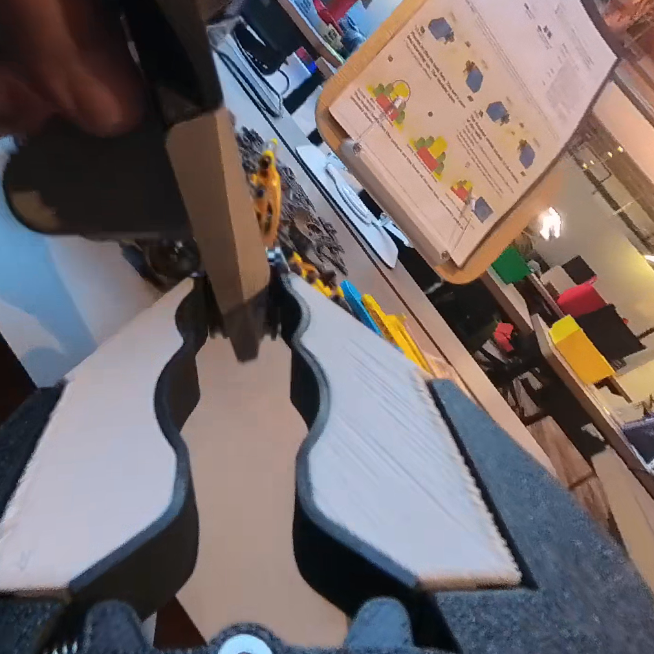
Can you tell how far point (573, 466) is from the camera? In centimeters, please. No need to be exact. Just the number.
491
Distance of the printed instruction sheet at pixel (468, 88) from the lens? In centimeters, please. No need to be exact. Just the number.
71
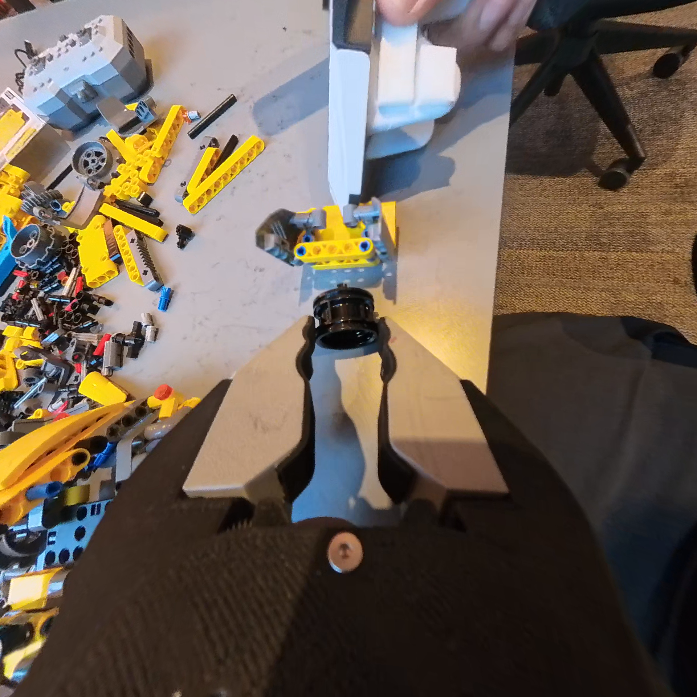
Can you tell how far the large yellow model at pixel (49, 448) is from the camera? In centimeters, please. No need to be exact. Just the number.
12
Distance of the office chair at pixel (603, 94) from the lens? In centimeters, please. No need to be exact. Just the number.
70
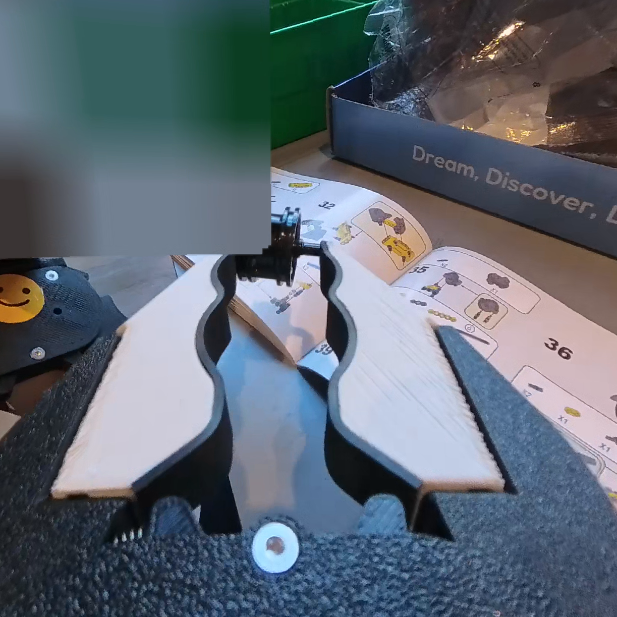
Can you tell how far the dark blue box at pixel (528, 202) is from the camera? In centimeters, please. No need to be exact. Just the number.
27
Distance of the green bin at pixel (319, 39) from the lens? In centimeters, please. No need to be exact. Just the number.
34
